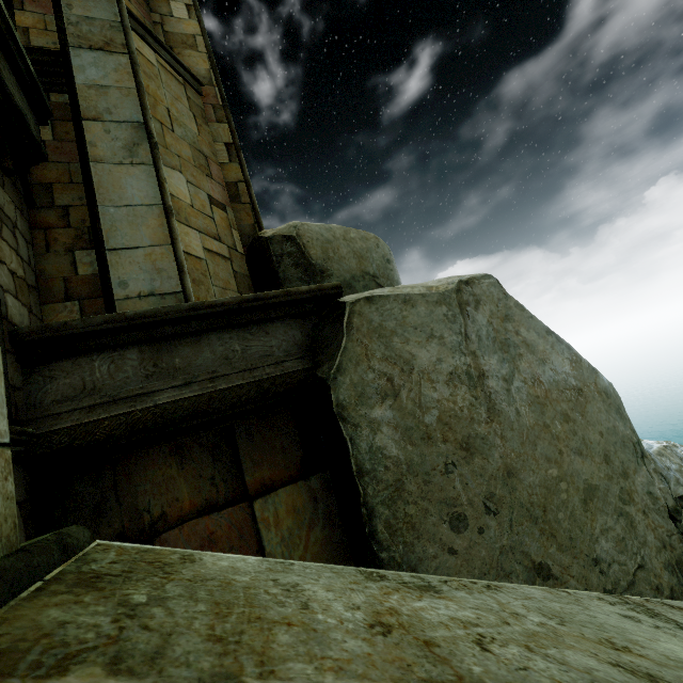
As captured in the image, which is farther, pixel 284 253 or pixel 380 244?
pixel 380 244

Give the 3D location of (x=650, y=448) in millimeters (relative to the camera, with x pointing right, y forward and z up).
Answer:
(3930, 4344, -1364)

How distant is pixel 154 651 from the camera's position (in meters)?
0.61

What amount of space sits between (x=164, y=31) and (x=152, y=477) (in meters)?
7.80

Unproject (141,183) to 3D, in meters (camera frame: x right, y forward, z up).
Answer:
(-2.28, 3.90, 1.81)

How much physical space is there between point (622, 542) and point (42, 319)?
252 inches

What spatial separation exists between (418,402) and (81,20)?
6.20 metres

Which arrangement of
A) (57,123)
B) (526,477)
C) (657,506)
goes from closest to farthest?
(526,477) < (657,506) < (57,123)

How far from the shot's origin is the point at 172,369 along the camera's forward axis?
10.9ft

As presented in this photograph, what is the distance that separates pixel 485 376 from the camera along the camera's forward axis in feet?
11.5

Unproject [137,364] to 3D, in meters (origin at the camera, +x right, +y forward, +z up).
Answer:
(-1.94, 3.24, -0.22)

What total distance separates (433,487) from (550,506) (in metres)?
1.21

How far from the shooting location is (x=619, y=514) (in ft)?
11.6

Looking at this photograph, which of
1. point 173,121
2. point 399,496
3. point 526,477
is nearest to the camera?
point 399,496

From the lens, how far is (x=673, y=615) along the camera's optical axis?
162 centimetres

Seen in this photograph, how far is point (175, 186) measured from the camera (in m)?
4.49

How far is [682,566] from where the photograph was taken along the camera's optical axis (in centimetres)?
355

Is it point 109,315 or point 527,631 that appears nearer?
point 527,631

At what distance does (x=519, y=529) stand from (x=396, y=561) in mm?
1180

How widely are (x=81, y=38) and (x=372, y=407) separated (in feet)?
18.6

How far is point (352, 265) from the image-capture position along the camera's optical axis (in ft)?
17.0

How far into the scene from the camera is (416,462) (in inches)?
123

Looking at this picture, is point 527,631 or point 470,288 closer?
point 527,631
